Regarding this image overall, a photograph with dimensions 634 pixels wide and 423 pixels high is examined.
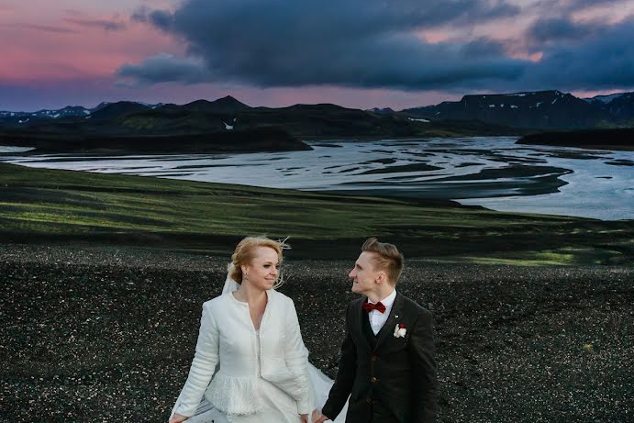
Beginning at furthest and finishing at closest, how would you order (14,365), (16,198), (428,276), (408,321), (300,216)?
(300,216) > (16,198) > (428,276) > (14,365) > (408,321)

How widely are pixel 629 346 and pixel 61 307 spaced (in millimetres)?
14876

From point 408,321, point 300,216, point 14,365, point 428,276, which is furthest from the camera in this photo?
point 300,216

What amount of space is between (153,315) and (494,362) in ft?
28.7

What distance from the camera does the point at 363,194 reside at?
60.7 metres

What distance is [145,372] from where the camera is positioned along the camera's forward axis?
1336 cm

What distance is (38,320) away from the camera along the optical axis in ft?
49.7

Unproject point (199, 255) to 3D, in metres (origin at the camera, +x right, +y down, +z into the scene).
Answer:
(-4.62, 1.73, 23.95)

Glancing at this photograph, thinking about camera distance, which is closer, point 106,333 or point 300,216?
point 106,333

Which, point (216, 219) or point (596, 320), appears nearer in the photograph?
point (596, 320)

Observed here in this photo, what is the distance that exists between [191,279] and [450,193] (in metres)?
47.4

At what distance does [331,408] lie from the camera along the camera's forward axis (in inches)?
244

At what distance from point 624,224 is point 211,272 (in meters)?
33.7

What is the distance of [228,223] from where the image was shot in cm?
3397

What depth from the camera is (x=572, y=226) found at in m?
41.0

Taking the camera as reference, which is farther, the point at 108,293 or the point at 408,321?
the point at 108,293

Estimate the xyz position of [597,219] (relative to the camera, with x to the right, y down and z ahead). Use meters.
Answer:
(20.42, 0.61, 45.40)

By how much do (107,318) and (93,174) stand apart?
44.1 metres

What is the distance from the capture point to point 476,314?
17.9m

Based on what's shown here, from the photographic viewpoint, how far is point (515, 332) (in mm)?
16604

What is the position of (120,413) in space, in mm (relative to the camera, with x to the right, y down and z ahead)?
(-3718, 3824, 11456)

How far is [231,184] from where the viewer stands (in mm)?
61234

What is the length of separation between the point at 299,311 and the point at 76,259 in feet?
24.6
